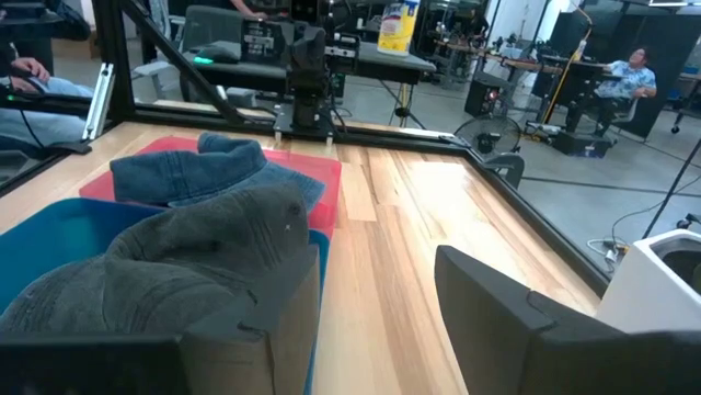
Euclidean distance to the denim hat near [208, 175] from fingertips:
299 mm
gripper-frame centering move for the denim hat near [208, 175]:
left by 154 mm, then down by 48 mm
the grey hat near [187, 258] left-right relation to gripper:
left
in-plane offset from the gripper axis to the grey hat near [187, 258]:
left by 129 mm, then down by 76 mm
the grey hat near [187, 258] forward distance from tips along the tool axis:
132 mm
